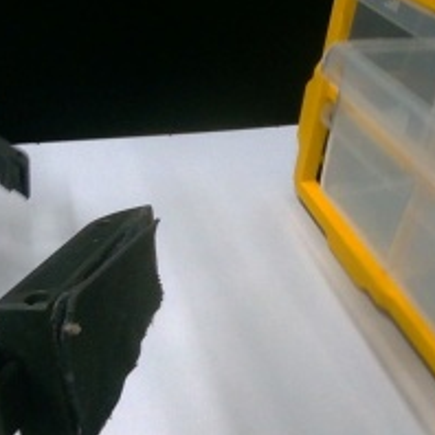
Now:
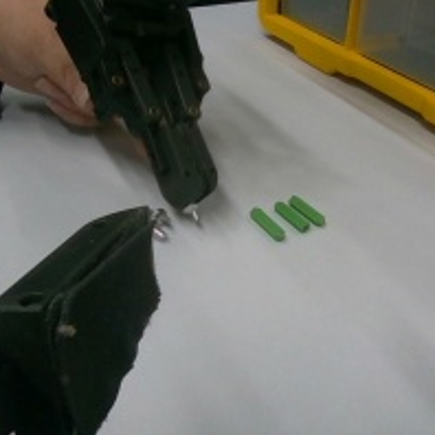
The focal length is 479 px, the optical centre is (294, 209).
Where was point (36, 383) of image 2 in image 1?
on the gripper
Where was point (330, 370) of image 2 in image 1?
out of view
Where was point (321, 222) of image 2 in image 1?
out of view
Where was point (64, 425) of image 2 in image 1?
on the gripper
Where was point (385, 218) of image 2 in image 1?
out of view
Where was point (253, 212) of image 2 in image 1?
out of view
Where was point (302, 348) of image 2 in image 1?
out of view
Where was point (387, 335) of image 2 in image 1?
out of view
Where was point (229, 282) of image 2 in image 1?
out of view
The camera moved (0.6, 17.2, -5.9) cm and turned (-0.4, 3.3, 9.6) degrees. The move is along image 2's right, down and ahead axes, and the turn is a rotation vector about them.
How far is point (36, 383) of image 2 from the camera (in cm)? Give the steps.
Same point in image 1: it moves with the camera, so can't triangulate
Estimated depth ~ 6.4 cm
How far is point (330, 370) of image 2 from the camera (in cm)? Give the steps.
Same point in image 1: out of view, so can't triangulate
Estimated depth ~ 18.9 cm
